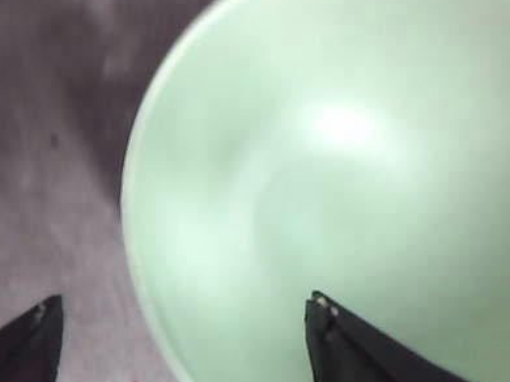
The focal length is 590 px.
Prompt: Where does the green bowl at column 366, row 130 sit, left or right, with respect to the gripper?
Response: Right.

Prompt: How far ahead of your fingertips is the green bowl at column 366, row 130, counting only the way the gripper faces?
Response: 131 mm.

